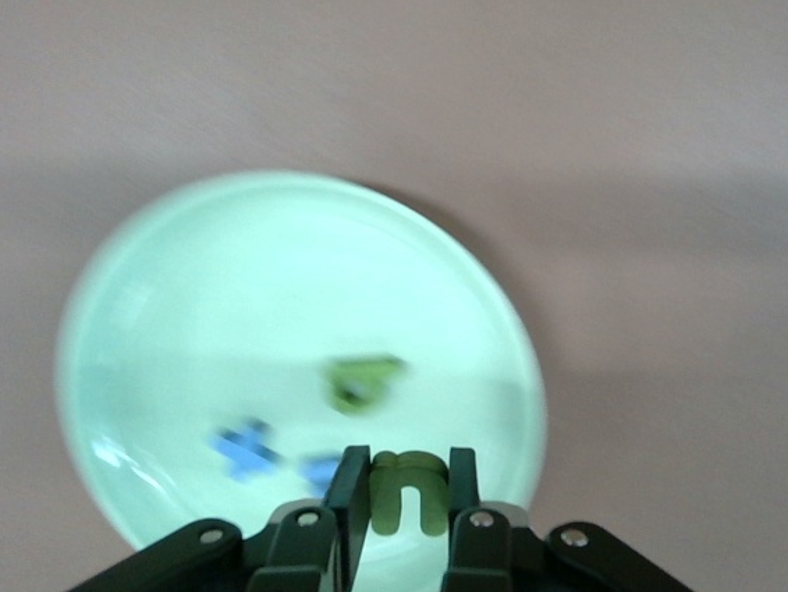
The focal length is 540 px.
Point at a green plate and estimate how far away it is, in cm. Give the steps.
Location: (293, 302)
Endpoints: (59, 375), (521, 324)
Size in the image = sqrt((521 - 59)^2 + (375 - 324)^2) = 465 px
Actual size ≈ 19.2 cm
Depth = focal length * actual size / size in the image = 540 * 19.2 / 465 = 22.3 cm
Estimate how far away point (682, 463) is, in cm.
24.5
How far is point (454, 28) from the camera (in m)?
0.21
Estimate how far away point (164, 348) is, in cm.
24.1
